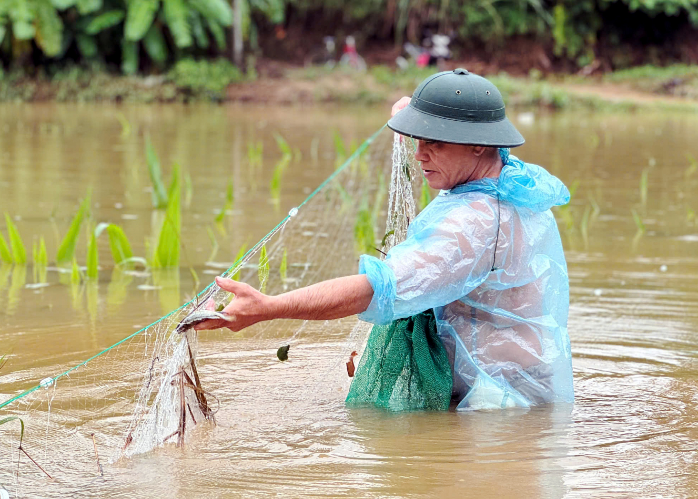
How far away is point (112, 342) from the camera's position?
800 cm

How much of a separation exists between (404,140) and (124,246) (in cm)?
275

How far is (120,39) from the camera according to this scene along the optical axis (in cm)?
3713

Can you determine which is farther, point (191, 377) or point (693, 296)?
point (693, 296)

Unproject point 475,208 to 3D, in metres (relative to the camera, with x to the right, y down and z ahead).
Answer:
(0.34, -0.11, 5.79)

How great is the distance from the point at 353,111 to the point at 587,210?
58.9 ft

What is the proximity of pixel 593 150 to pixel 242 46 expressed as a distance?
16240 millimetres

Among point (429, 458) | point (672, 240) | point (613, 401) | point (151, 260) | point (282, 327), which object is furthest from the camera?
point (672, 240)

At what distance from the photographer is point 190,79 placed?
1341 inches

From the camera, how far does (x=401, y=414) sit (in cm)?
639

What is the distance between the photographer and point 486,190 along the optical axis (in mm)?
5937

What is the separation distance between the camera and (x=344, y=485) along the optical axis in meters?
5.33

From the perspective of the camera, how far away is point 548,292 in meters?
6.23

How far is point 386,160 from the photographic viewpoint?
1677 centimetres

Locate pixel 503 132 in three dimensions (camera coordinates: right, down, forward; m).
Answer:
(0.43, -0.32, 5.88)

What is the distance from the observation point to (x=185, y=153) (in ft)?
65.7

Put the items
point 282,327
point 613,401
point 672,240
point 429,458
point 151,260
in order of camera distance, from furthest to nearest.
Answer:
point 672,240, point 151,260, point 282,327, point 613,401, point 429,458

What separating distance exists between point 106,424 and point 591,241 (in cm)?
636

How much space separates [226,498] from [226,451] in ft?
2.39

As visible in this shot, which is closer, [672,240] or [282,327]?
[282,327]

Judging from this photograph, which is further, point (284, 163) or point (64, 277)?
point (284, 163)

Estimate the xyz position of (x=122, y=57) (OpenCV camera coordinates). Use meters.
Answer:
(-3.93, -3.32, 37.04)

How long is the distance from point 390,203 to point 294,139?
1590 cm
